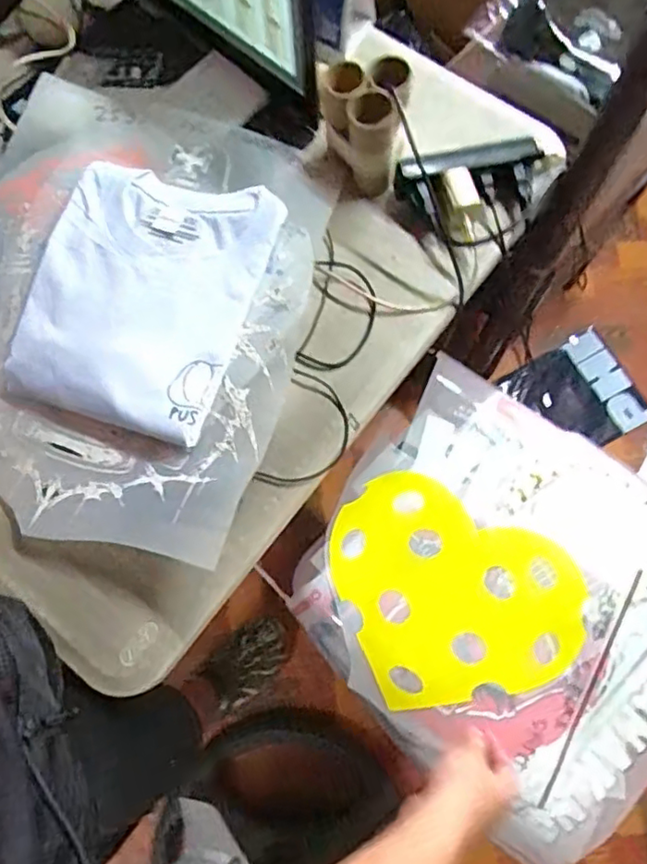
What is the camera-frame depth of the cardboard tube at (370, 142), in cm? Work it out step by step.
Edge pixels: (371, 88), (376, 197)
Real size across the view ≈ 10.9 cm
Size in pixels = √((376 - 371)² + (197 - 88)²) = 109 px
Focal length ≈ 620 px
Depth = focal length × real size / size in pixels = 620 × 10.9 / 109 = 62.0 cm
